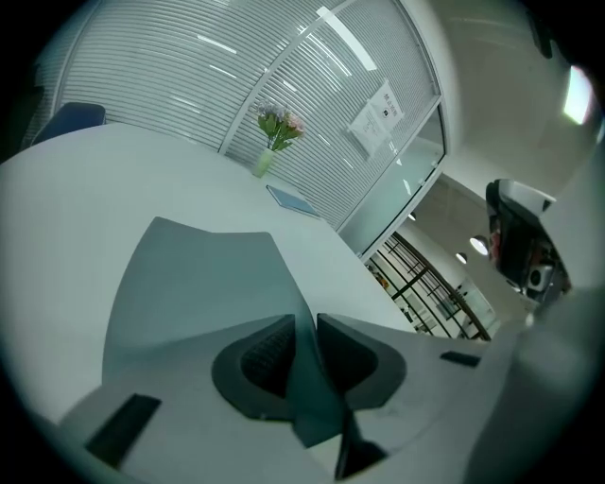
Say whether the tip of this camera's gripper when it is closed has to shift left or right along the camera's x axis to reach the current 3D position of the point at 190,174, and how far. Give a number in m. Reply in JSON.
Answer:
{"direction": "left", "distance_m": 0.274}

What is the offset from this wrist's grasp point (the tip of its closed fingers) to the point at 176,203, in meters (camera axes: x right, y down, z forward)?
(-0.205, -0.115, 0.061)

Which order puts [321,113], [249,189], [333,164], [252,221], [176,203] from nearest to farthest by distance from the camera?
[176,203], [252,221], [249,189], [321,113], [333,164]

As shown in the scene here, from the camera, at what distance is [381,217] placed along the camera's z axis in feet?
5.519

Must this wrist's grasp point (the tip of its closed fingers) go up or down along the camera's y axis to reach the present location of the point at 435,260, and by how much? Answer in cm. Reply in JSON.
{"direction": "down", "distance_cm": 58.0}

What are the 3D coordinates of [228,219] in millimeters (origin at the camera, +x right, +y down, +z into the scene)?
(-129, -40, 224)

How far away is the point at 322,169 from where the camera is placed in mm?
849

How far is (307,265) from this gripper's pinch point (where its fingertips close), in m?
0.147

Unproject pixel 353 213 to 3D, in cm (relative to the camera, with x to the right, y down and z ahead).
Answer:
(45.0, -27.4, 123.8)

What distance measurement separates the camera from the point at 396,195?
148.7cm

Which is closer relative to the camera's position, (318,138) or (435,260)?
(318,138)

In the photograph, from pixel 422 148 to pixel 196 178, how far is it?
199.5cm

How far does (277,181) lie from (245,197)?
43.1cm

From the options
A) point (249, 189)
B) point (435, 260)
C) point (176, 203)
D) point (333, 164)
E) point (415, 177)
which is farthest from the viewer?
point (435, 260)

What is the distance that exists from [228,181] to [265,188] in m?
0.161

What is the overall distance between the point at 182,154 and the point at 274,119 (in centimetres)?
33.7

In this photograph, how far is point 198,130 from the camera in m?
0.448

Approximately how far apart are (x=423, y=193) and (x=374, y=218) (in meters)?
0.819

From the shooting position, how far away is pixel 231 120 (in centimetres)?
48.3

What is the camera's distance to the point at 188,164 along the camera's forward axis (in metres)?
0.294

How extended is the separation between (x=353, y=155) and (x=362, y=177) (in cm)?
21.5

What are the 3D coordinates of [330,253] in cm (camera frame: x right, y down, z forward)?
(6.9, 2.8, 36.0)

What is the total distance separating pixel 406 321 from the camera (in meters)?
0.302

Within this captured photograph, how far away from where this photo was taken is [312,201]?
3.234 feet

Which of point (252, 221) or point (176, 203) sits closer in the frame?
point (176, 203)

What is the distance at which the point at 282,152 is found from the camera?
68.5 centimetres

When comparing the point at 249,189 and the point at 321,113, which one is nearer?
the point at 249,189
